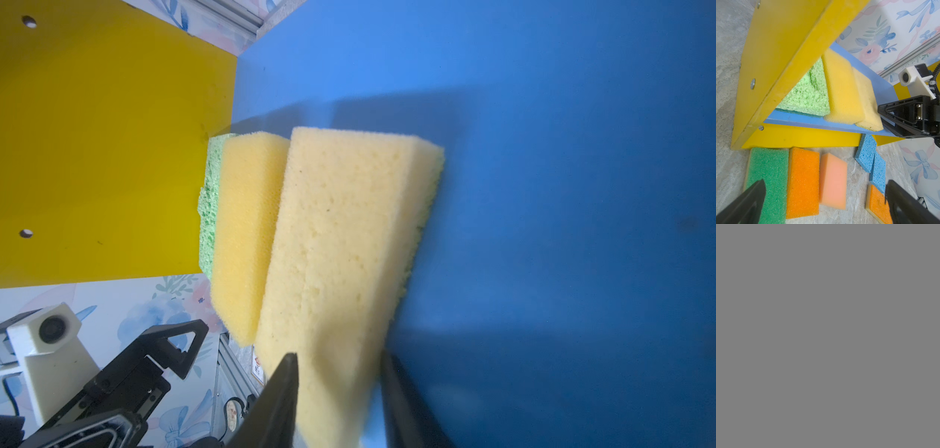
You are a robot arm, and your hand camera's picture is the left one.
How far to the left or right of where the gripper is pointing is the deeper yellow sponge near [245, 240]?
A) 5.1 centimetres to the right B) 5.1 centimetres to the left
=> B)
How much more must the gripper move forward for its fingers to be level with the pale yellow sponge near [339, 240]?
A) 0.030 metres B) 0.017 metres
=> B)
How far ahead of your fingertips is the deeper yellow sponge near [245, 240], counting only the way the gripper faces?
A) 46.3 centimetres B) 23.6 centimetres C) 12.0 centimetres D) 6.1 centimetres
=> D)
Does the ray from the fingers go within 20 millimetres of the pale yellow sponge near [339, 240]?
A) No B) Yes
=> A)
